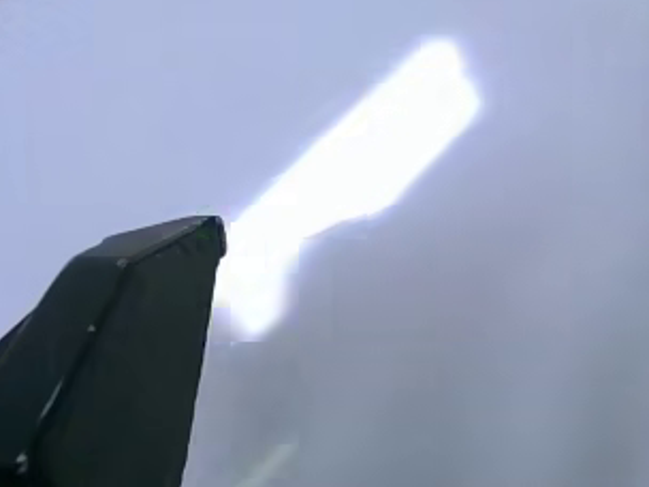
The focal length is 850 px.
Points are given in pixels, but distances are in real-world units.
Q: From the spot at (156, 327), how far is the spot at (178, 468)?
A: About 1.7 centimetres, straight-line.
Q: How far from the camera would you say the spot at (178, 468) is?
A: 9.1 centimetres, roughly.
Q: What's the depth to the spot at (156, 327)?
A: The camera is 8.4 centimetres from the spot at (156, 327).
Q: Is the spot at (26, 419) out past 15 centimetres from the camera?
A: No
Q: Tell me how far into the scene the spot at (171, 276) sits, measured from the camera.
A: 8.9 centimetres.
